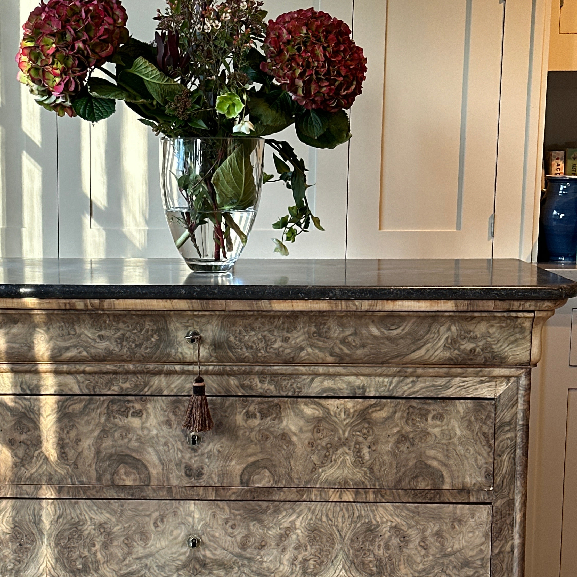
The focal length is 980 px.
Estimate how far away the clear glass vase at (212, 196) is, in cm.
203.5
